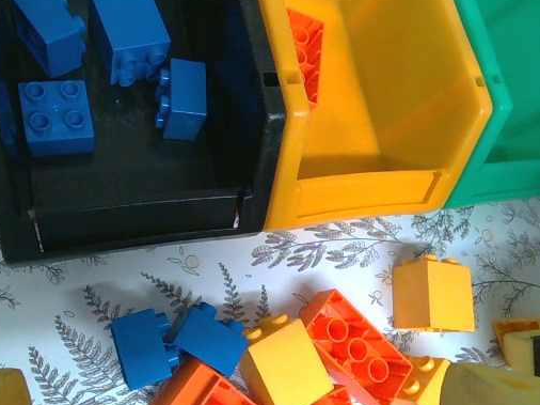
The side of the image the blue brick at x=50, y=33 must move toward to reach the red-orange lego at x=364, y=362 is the right.
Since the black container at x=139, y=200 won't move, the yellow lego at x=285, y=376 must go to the left in the image to meet it.
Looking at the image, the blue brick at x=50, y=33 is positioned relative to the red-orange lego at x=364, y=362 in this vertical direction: up.
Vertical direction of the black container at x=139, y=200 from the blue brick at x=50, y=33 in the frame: down
